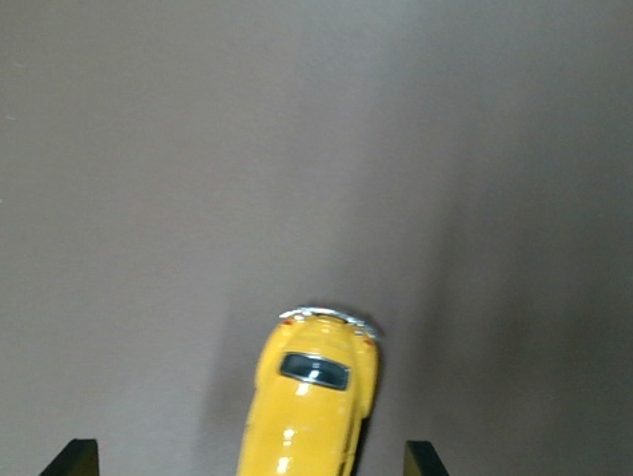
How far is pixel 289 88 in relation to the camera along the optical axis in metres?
0.248

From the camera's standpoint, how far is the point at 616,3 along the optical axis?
0.241m

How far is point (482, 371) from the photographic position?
21.4 centimetres

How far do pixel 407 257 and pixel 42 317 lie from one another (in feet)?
0.567

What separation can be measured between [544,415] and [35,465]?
22.2 centimetres

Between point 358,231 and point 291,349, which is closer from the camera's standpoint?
point 291,349

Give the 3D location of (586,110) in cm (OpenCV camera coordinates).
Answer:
(11.7, -5.5, 23.3)

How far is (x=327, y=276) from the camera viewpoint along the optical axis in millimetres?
228

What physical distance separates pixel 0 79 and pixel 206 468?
0.738 ft

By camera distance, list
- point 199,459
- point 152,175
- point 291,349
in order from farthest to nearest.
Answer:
point 152,175 → point 199,459 → point 291,349

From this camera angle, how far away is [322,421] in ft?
0.606

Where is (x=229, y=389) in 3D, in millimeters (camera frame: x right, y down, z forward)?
(-38, 66, 222)

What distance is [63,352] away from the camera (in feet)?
0.764

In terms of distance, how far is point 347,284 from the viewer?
0.744 ft

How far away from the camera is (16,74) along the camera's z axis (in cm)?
26.6

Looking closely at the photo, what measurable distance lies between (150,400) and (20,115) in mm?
162

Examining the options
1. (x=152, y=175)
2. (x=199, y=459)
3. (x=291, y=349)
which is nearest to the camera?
(x=291, y=349)

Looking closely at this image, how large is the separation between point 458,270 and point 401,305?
28 mm

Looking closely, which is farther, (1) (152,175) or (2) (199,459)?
(1) (152,175)

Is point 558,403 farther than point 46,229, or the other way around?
point 46,229

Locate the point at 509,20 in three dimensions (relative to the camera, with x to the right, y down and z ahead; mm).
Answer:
(88, -99, 244)

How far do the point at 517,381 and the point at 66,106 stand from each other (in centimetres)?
24.9

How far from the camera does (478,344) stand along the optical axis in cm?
21.7
